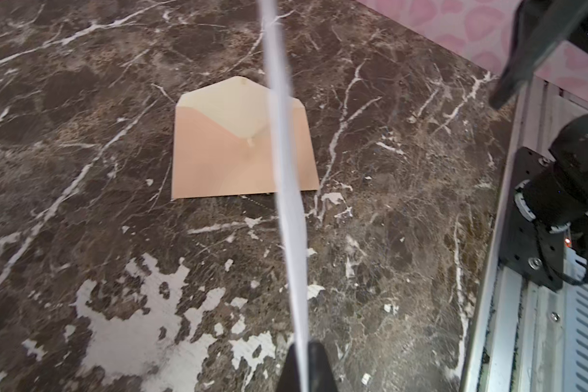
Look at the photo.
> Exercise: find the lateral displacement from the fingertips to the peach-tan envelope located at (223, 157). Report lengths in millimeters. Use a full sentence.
I need to move sideways to line up with the peach-tan envelope located at (223, 157), and the move is 86 mm to the left.
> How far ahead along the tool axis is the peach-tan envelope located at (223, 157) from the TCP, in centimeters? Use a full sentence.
Projected onto the approach axis, the distance from the fingertips to the peach-tan envelope located at (223, 157) comes to 27 cm.
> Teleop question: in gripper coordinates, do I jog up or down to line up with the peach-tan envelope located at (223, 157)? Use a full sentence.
To aim directly at the peach-tan envelope located at (223, 157), the end effector must shift, in its own frame, down.
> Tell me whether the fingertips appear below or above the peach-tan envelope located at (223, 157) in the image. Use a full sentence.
The fingertips appear below the peach-tan envelope located at (223, 157) in the image.
